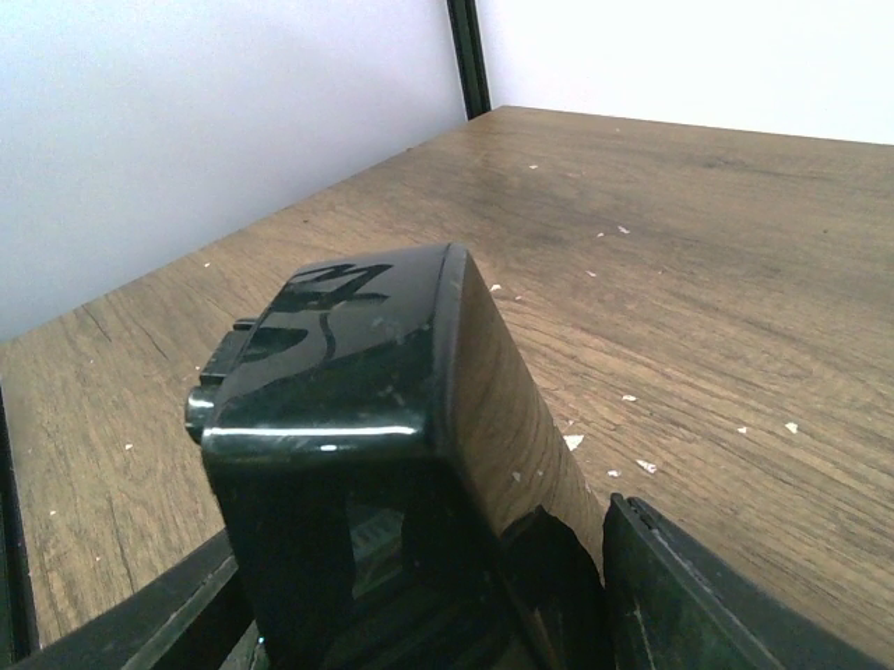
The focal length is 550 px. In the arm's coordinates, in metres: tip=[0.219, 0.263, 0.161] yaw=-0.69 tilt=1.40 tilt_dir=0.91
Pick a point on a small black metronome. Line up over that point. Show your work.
Small black metronome: at (377, 405)
Spot straight below the gripper: (453, 531)
Offset right in the image ≈ 0.002 m
Offset up in the image ≈ -0.018 m (measured parallel to the ground, though from here the point appears above the landing spot)
Image right, in the arm's axes = (cos(yaw), sin(yaw)) = (cos(-0.69), sin(-0.69)) = (0.771, -0.637)
Image up, in the arm's axes = (-sin(yaw), cos(yaw)) = (0.637, 0.771)
Move = offset right · image right + offset up · image up = 0.002 · (0.771, -0.637) + (-0.018) · (0.637, 0.771) = (-0.010, -0.015) m
Target = tip + move = (0.219, 0.263) + (-0.010, -0.015) = (0.209, 0.248) m
Distance to move = √((-0.010)² + (-0.015)²) = 0.018 m
Lined up already (within 0.02 m)? 0.018 < 0.02, so yes
